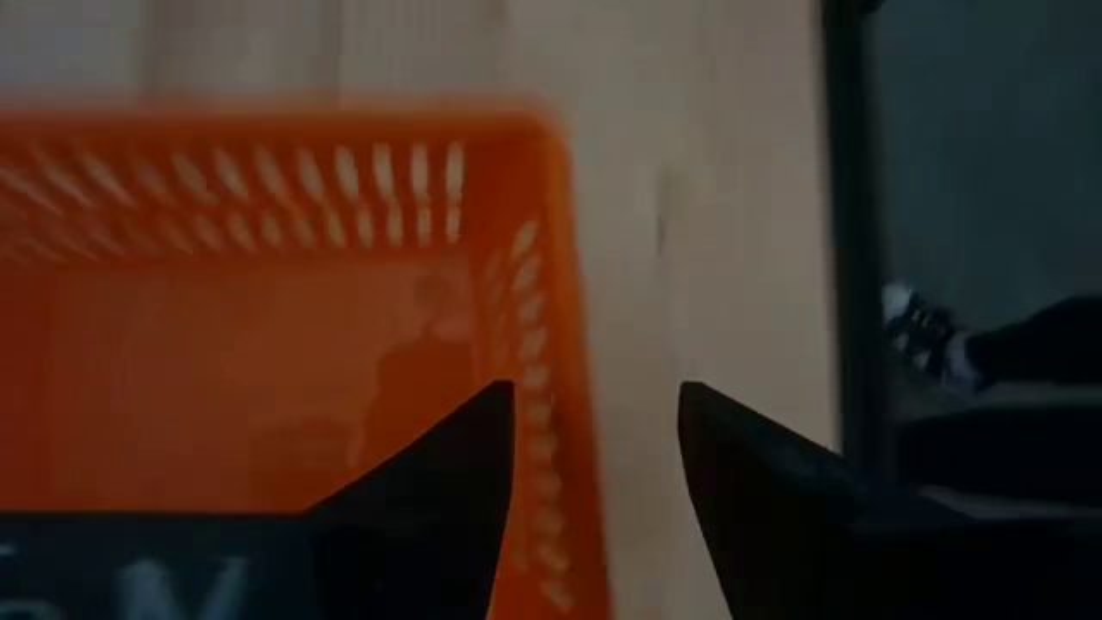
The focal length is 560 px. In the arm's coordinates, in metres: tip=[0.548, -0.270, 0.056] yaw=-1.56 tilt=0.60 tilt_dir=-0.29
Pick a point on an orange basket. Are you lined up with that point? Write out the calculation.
Orange basket: pixel (284, 274)
Where the gripper would land if lowered vertically: (560, 420)
Error right in the picture ≈ -0.073 m
Error up in the picture ≈ 0.037 m
Picture right, in the arm's axes = (cos(yaw), sin(yaw)) = (cos(-1.56), sin(-1.56)) = (0.011, -1.000)
Picture up, in the arm's axes = (-sin(yaw), cos(yaw)) = (1.000, 0.011)
Move = error right × picture right + error up × picture up = -0.073 × (0.011, -1.000) + 0.037 × (1.000, 0.011) = (0.036, 0.073) m
Target = tip + move = (0.548, -0.270) + (0.036, 0.073) = (0.584, -0.197) m
Distance to move = √(0.036² + 0.073²) = 0.081 m
Lined up (within 0.02 m)? 0.081 ≥ 0.02, so no
